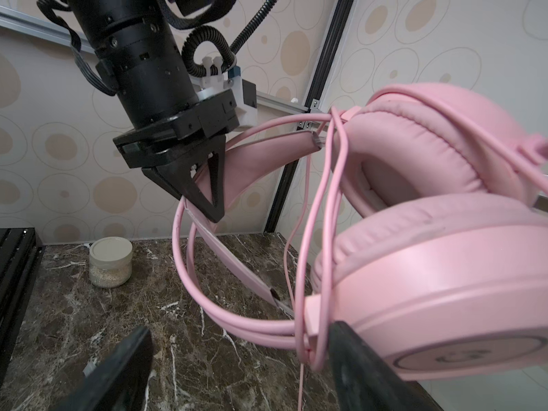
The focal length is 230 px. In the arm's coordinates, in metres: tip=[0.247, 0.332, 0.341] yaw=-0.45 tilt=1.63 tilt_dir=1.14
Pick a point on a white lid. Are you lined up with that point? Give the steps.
White lid: pixel (110, 261)
Where the gripper would land, going straight down: below the image
Offset right in the image ≈ -0.191 m
Offset up in the image ≈ 0.310 m
Image right, in the arm's axes = (cos(yaw), sin(yaw)) = (cos(-0.45), sin(-0.45)) = (0.900, -0.435)
Image up, in the arm's axes = (-sin(yaw), cos(yaw)) = (0.435, 0.900)
Move = offset right * image right + offset up * image up = -0.191 * (0.900, -0.435) + 0.310 * (0.435, 0.900) = (-0.037, 0.362) m
Goal = tip + move = (0.247, 0.332) + (-0.037, 0.362) = (0.210, 0.694) m
Length of the move = sqrt((-0.037)^2 + 0.362^2) = 0.364 m
Lined up (within 0.02 m)? 0.364 >= 0.02, so no
